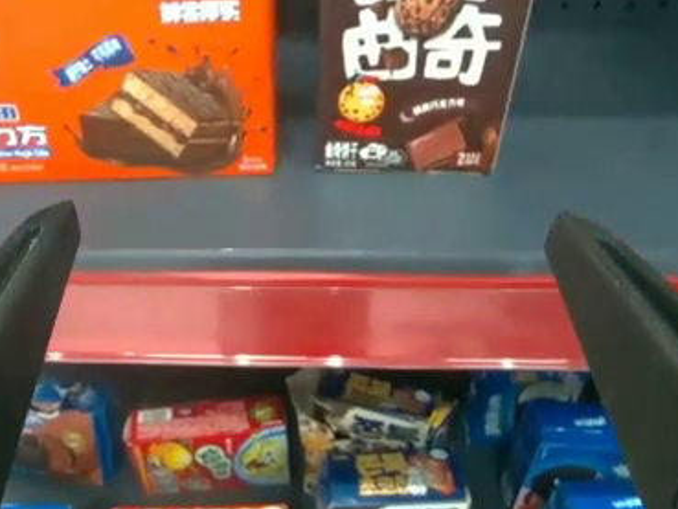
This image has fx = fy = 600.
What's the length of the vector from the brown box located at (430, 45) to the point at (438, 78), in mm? ~18 millimetres
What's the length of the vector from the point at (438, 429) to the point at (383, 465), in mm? ~69 millimetres
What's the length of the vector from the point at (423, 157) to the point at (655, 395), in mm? ~255 millimetres
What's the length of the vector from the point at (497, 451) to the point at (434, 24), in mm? ~497 millimetres
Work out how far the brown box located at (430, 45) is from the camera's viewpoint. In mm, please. ~303 millimetres
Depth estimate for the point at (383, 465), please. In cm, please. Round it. ~49 centimetres
